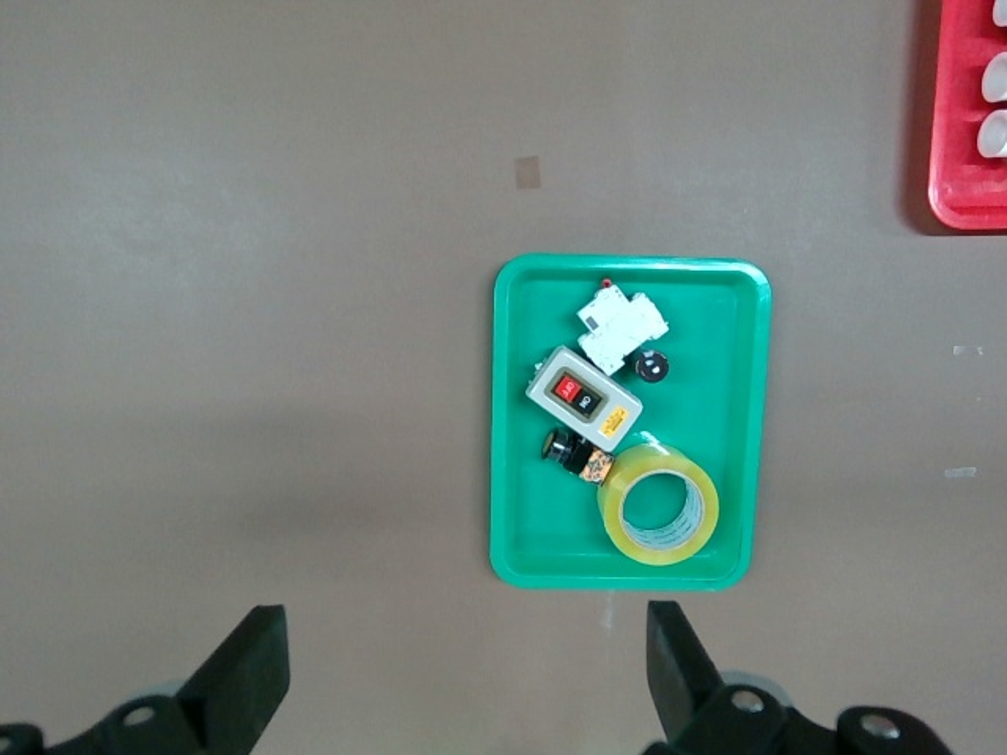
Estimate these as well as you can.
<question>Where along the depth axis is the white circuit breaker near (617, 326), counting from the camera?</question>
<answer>0.576 m</answer>
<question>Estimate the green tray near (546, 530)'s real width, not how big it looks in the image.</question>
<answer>0.262 m</answer>
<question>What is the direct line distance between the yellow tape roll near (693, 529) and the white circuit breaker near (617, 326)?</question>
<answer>0.212 m</answer>
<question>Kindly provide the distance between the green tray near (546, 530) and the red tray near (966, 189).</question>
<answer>0.533 m</answer>
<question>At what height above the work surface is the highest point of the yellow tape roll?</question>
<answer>0.049 m</answer>
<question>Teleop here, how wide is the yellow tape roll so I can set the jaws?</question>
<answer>0.113 m</answer>
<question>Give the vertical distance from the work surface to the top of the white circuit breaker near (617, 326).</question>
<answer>0.038 m</answer>
